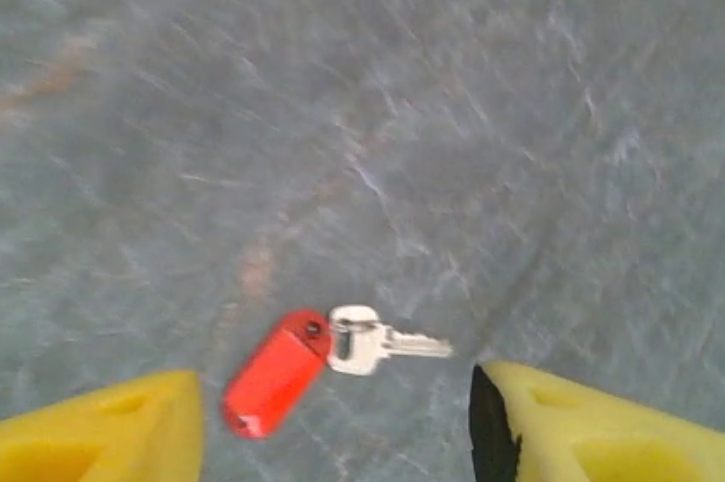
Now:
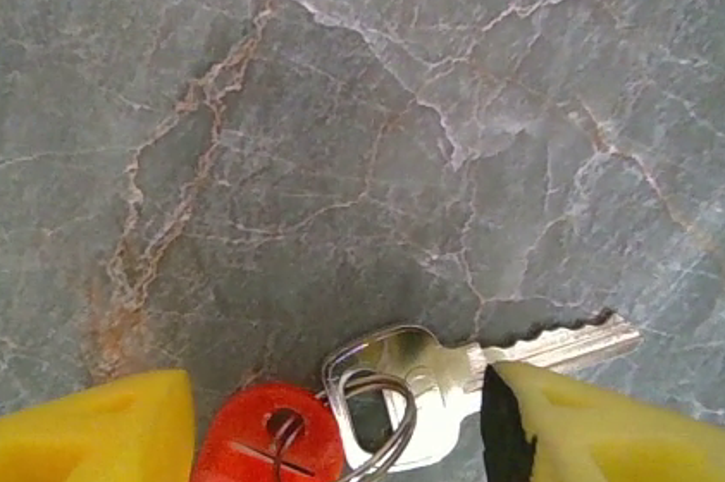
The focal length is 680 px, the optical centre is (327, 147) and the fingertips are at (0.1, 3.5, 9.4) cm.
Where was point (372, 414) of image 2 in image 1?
[343, 343]
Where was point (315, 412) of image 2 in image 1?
[325, 328]
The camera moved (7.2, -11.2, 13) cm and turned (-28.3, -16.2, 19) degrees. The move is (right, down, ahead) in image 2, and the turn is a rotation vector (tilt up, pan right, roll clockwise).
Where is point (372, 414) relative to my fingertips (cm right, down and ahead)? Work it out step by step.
Match in image 1: (343, 343)
Lens distortion: small
Without the rotation = (343, 343) rotated by (28.3, 16.2, -19) degrees = (550, -46)
Parallax in y = -46 - 414 = -460 px
Pixels from centre = -46 - 147 = -193 px
Depth = (focal length * move down - pixels from centre * move ahead) / parallax = (680 * (-11.2) - (-193) * 13) / (-460) = (-7616 - (-2509)) / (-460) = -5107 / (-460) = 11.1 cm
Right of the camera = (x - centre x) * depth / focal length = (372 - 327) * 11.1 / 680 = 0.7 cm
Down from the camera = (y - centre y) * depth / focal length = (414 - 147) * 11.1 / 680 = 4.4 cm
From the fingertips = (right, down, depth) - fingertips = (0.7, 4.4, 11.1) - (0.1, 3.5, 9.4) = (0.6, 0.9, 1.7) cm
If I closed now, would that point be between the fingertips? maybe
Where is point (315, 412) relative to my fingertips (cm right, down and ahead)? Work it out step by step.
Match in image 1: (325, 328)
Lens distortion: small
Without the rotation = (325, 328) rotated by (28.3, 16.2, -19) degrees = (527, -54)
Parallax in y = -54 - 412 = -466 px
Pixels from centre = -54 - 147 = -201 px
Depth = (focal length * move down - pixels from centre * move ahead) / parallax = (680 * (-11.2) - (-201) * 13) / (-466) = (-7616 - (-2613)) / (-466) = -5003 / (-466) = 10.7 cm
Right of the camera = (x - centre x) * depth / focal length = (315 - 327) * 10.7 / 680 = -0.2 cm
Down from the camera = (y - centre y) * depth / focal length = (412 - 147) * 10.7 / 680 = 4.2 cm
From the fingertips = (right, down, depth) - fingertips = (-0.2, 4.2, 10.7) - (0.1, 3.5, 9.4) = (-0.3, 0.7, 1.3) cm
If I closed now, would that point be between the fingertips? maybe
